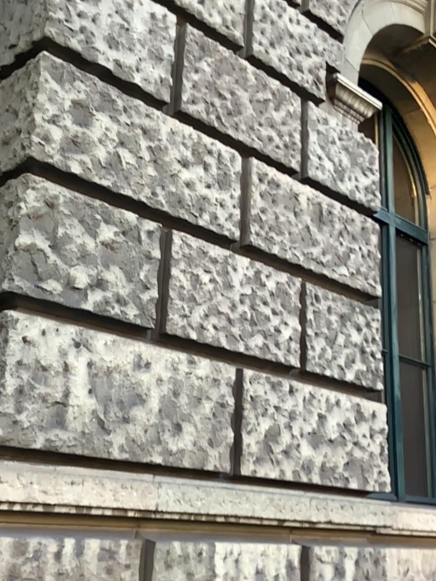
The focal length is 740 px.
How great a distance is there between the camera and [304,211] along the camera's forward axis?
371 centimetres

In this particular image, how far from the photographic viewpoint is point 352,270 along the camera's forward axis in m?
3.92

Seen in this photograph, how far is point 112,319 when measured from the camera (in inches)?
107

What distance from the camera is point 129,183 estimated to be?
115 inches

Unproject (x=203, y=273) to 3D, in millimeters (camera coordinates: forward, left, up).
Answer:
(3124, 63, 71)

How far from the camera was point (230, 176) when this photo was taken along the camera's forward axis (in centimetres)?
338

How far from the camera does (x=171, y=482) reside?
9.10 feet

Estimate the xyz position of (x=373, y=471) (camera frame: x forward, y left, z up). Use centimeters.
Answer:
(372, -77, -90)

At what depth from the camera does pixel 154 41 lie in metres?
3.20

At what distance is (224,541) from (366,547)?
102cm

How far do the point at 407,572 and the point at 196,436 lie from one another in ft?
6.35

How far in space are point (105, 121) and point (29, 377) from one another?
1.08 m

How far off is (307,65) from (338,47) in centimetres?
43

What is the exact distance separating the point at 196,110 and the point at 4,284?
1.28 metres

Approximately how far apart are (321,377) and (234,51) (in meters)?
1.64

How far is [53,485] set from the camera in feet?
7.96

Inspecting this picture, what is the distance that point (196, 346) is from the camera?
301cm

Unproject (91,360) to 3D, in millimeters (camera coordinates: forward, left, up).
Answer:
(2611, 449, -250)
